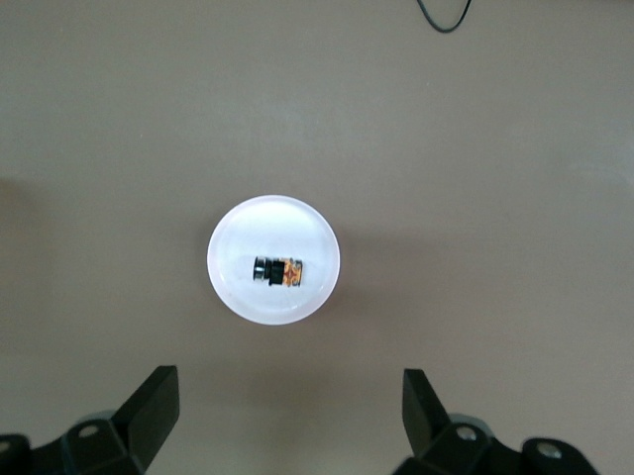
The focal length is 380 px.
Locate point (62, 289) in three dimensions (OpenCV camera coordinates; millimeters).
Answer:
(-367, 72, 544)

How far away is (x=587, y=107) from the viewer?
52.9 cm

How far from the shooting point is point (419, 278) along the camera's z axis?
1.842 ft

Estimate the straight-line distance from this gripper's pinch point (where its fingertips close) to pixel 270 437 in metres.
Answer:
0.502

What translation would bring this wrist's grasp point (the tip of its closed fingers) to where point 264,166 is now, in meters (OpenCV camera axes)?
(-0.065, -0.159, 0.363)

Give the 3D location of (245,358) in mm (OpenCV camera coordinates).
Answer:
(-111, 179, 572)

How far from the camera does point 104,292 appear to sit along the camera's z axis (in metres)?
0.547

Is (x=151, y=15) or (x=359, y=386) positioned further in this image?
(x=359, y=386)

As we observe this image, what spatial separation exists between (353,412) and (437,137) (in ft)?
1.408

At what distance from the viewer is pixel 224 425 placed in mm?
588

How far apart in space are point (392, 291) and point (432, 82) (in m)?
0.296

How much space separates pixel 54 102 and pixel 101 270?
0.233m

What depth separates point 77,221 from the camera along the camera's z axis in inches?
20.82

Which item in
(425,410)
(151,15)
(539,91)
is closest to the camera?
(425,410)

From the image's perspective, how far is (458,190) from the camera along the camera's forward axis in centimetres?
54.2

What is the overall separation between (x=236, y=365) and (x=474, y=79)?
0.530 meters

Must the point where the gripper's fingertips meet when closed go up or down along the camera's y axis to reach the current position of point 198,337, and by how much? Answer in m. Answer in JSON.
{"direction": "down", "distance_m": 0.086}

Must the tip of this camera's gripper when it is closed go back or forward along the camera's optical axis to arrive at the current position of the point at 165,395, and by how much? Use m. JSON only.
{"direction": "back", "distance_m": 0.026}

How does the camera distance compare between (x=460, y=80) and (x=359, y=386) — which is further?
(x=359, y=386)

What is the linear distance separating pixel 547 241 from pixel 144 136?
0.590 metres

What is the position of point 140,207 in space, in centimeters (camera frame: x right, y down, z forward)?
(-24.9, -4.4, 52.9)

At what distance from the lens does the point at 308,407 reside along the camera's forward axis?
0.588 m

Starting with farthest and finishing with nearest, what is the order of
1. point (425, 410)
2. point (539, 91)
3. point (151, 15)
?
1. point (539, 91)
2. point (151, 15)
3. point (425, 410)

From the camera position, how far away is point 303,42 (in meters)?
0.501

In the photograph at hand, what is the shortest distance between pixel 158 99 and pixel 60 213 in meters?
0.210

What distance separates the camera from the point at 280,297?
21.75 inches
